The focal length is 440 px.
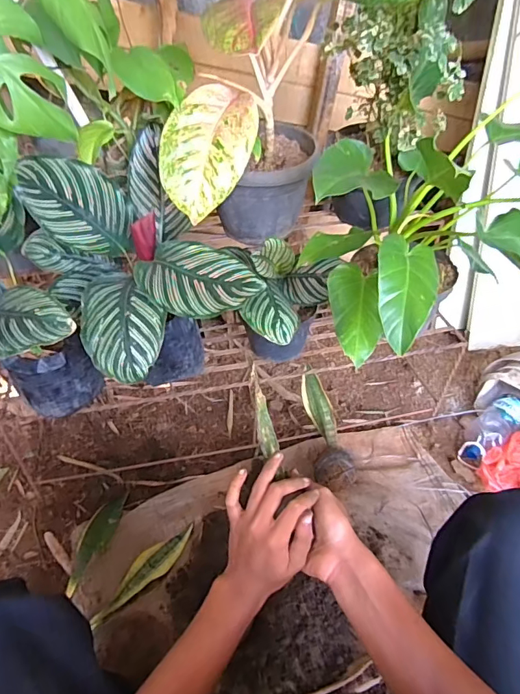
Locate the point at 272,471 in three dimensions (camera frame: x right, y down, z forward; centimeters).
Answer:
(1.5, 14.0, 49.5)

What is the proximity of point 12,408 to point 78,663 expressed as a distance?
1.006 m

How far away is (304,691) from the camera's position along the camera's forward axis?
0.736 m

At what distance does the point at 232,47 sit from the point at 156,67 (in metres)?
0.192

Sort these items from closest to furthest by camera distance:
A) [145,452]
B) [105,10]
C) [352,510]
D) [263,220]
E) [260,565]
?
[260,565] → [105,10] → [263,220] → [352,510] → [145,452]

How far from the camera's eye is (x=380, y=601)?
433mm

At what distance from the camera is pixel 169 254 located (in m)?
0.725

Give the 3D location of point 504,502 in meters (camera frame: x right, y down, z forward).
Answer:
(0.253, 0.161, 0.457)

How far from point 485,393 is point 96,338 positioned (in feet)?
3.410

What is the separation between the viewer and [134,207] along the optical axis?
76.3 centimetres

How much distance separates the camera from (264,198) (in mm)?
874

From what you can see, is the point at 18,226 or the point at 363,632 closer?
the point at 363,632

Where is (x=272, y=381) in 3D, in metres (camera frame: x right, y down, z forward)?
(0.038, 0.106, 1.351)

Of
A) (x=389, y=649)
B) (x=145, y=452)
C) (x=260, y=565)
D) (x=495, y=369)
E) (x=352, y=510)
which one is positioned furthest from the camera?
(x=495, y=369)

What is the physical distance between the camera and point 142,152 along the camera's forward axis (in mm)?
753

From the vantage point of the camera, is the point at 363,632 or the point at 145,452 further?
the point at 145,452

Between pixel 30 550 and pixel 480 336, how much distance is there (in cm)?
137.6

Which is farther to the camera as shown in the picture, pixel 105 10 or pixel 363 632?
pixel 105 10

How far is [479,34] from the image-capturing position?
1.508 m

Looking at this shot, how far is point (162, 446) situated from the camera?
1.139 m

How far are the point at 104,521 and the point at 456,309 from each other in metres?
1.186

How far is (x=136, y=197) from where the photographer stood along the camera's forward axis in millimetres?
771

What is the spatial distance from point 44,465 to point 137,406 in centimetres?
27.8
